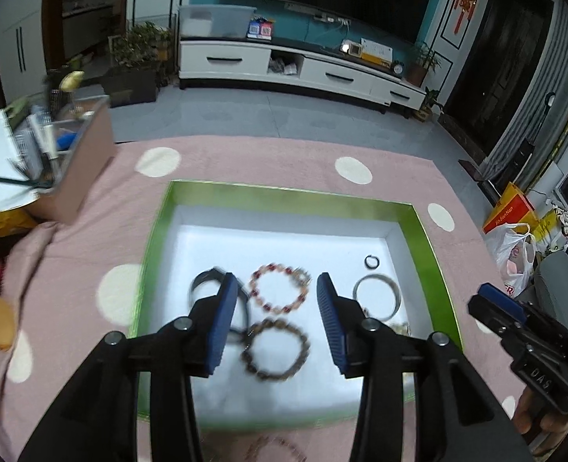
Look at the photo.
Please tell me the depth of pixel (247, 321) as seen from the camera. 20.8 centimetres.
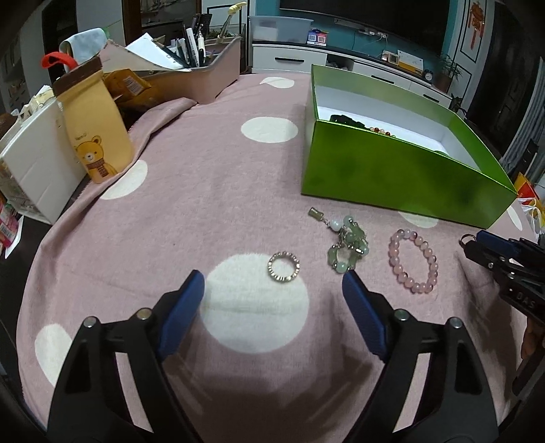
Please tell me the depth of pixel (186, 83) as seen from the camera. 26.3 centimetres.
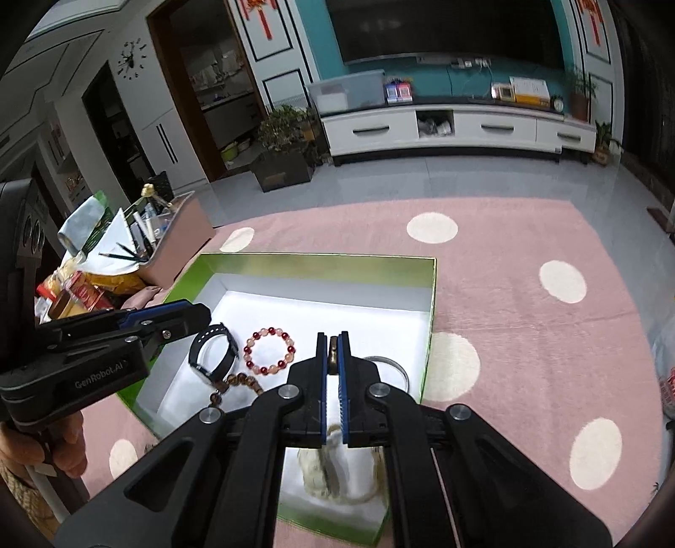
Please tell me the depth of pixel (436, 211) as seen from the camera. 35.9 centimetres.
